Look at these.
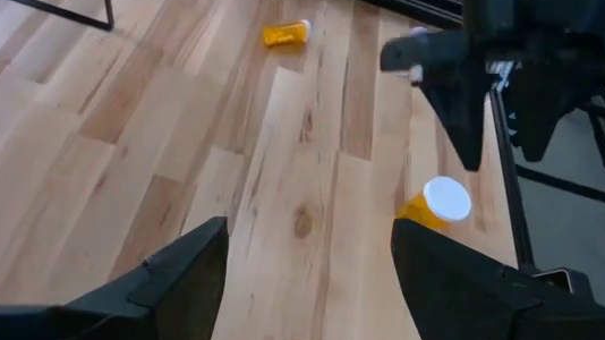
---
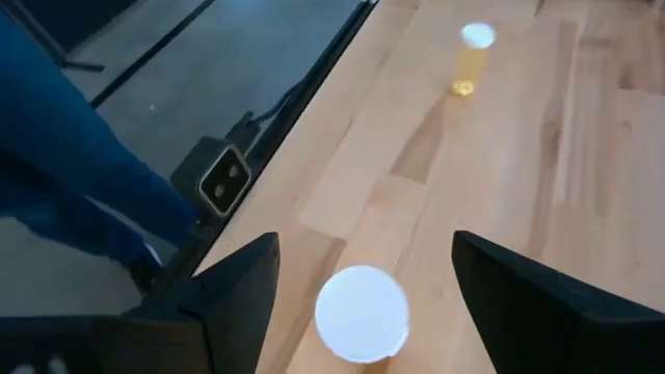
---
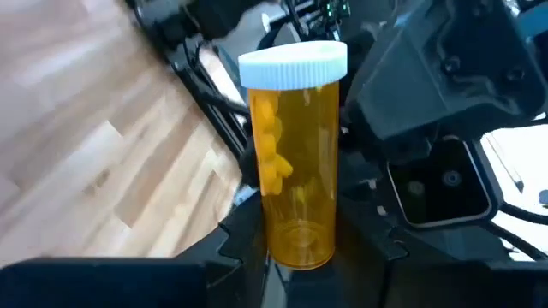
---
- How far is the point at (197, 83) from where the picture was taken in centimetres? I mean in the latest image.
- In camera coordinates, the point at (197, 83) has a depth of 59.1 cm.
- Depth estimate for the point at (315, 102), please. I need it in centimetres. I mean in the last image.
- The camera sees the point at (315, 102) at a depth of 7.1 cm.
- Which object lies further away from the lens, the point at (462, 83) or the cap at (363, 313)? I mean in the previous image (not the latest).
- Given the point at (462, 83) and the cap at (363, 313), the farther one from the lens is the point at (462, 83).
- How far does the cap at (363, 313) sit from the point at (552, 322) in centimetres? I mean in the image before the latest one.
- A straight line from the point at (552, 322) to the cap at (363, 313) would be 10.5 cm long.
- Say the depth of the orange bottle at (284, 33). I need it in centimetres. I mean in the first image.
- The range from the camera to the orange bottle at (284, 33) is 48.4 cm.
